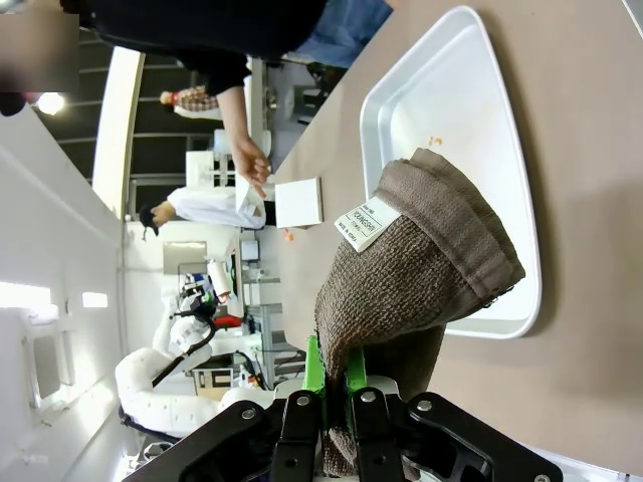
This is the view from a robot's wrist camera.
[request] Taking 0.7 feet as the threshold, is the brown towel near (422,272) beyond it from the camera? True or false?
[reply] false
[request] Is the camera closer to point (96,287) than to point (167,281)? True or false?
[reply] true
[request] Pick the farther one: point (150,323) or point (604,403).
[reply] point (150,323)
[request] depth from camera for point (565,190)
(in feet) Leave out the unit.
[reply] 0.9
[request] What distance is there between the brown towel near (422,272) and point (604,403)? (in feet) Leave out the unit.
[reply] 0.8
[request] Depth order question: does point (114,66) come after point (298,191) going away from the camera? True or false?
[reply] true
